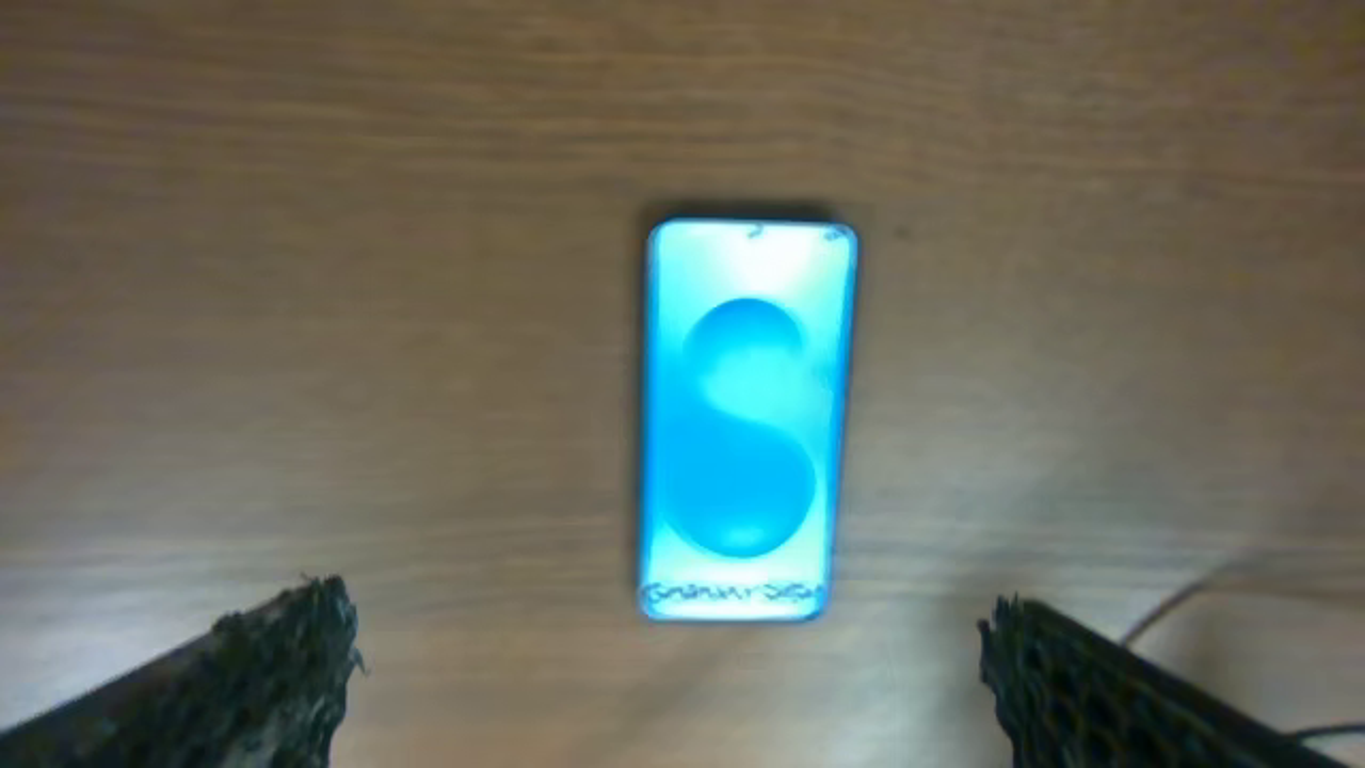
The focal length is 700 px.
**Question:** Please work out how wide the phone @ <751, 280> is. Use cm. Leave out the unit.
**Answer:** 7.6

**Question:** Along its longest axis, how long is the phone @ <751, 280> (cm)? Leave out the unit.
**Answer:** 15.5

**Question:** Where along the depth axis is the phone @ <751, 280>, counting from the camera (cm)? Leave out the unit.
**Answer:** 24.8

